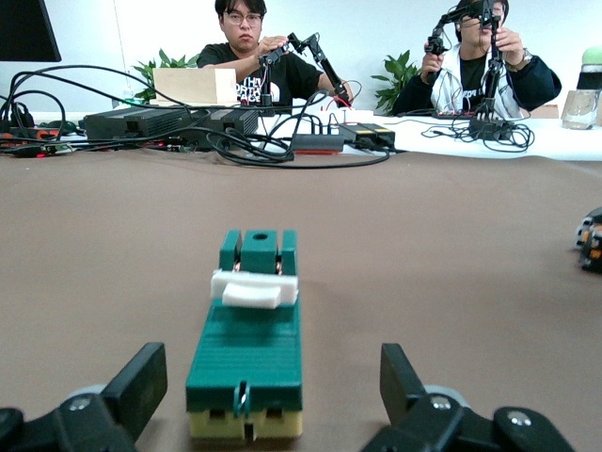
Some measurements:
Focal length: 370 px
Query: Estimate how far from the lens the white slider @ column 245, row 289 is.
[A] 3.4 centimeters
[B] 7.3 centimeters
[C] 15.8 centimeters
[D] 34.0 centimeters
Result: C
